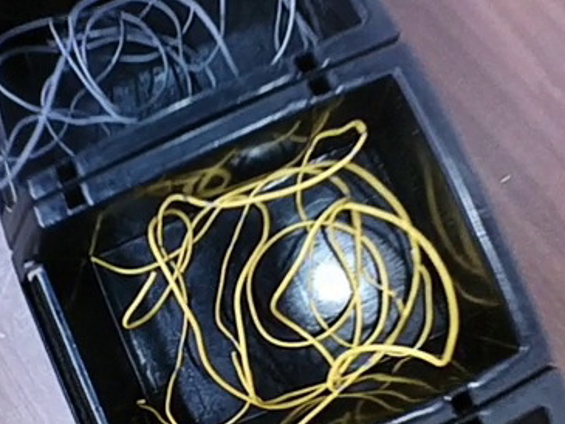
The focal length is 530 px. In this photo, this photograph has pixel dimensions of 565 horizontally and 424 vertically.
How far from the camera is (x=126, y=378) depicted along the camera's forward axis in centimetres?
21.9

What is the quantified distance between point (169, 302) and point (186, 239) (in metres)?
0.030

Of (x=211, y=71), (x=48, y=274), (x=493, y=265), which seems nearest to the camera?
(x=493, y=265)

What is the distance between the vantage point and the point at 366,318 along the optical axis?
230 mm

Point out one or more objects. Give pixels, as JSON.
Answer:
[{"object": "grey cables", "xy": [116, 47]}]

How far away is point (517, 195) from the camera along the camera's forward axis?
239 mm

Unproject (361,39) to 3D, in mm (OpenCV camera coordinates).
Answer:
(27, -57, 168)

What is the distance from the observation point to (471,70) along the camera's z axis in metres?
0.247

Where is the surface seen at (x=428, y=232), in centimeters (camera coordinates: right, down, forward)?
(5.9, 0.9, 20.7)

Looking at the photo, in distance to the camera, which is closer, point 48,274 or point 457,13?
point 48,274

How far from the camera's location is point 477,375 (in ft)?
0.514

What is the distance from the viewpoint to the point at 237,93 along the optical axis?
16.7 centimetres

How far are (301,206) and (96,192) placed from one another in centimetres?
10.0

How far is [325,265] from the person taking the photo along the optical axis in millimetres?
234

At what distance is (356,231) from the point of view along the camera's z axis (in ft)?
0.769

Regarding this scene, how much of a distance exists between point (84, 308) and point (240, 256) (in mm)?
73

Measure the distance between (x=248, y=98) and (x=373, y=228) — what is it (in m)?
0.097

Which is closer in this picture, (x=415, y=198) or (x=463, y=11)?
(x=415, y=198)
